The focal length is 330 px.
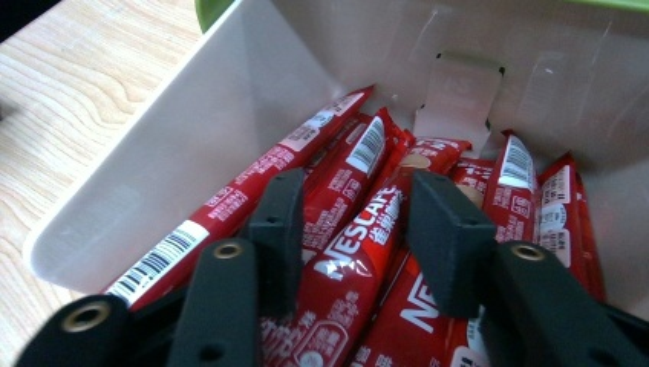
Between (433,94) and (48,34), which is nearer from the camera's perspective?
(433,94)

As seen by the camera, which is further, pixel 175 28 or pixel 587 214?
pixel 175 28

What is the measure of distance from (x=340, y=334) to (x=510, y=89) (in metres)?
0.108

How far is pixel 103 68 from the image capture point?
0.289 metres

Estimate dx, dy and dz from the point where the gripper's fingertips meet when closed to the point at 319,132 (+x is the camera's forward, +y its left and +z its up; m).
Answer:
(0.020, 0.011, 0.027)

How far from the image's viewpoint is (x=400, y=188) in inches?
4.14

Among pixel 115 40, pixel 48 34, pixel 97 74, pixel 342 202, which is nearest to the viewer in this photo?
pixel 342 202

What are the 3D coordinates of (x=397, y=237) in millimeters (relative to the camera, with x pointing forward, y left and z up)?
(94, -21, -16)

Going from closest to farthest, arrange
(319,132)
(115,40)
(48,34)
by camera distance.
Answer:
(319,132) < (115,40) < (48,34)

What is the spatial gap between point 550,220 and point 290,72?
4.36 inches

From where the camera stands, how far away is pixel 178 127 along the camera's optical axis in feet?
0.319

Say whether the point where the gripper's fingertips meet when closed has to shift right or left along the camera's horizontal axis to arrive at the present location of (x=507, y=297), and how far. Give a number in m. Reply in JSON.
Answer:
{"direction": "right", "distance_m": 0.024}

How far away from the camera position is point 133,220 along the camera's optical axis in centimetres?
9.4

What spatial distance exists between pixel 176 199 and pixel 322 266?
0.053 meters

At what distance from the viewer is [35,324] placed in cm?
18.0

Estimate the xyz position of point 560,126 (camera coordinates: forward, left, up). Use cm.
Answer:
(12.9, -9.2, 2.2)

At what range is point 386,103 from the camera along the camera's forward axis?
0.538 feet

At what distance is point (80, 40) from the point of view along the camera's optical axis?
31.5 cm

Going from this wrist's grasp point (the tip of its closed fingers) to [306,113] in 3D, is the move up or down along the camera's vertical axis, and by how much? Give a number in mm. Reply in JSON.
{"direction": "up", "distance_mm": 38}

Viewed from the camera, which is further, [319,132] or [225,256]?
[319,132]

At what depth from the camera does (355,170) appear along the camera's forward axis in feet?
0.424

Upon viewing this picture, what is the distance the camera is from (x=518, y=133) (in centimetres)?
14.2

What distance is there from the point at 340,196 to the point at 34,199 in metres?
0.231

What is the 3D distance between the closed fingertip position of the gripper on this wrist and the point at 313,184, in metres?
0.018

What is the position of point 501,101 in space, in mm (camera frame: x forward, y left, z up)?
(133, -71, 33)

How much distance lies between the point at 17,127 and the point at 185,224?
27.2cm

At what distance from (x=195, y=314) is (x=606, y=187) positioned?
0.152 m
